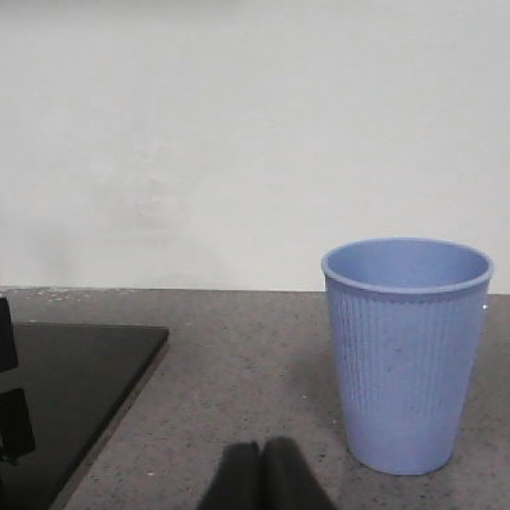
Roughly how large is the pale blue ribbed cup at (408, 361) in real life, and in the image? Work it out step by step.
Actual size ≈ 12.3 cm
Edges: (408, 239), (408, 474)
Size in the image = 474 - 239 = 235 px
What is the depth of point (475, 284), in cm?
28.9
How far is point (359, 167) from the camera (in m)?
0.55
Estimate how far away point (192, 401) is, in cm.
42.1
